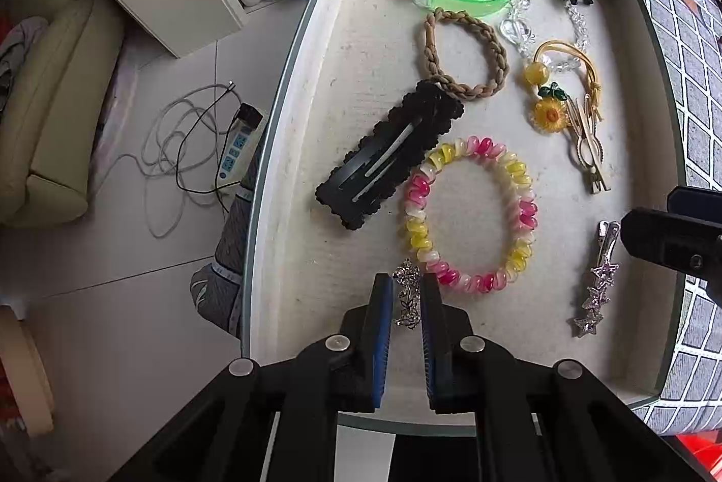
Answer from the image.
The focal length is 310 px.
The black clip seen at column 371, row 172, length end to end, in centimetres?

about 7.9 centimetres

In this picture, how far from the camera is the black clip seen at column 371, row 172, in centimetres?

about 14.5 centimetres

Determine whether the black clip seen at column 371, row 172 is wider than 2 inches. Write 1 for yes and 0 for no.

0

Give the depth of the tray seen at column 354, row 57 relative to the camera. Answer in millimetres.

about 162 millimetres

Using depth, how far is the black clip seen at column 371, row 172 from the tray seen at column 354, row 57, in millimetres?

about 71 millimetres

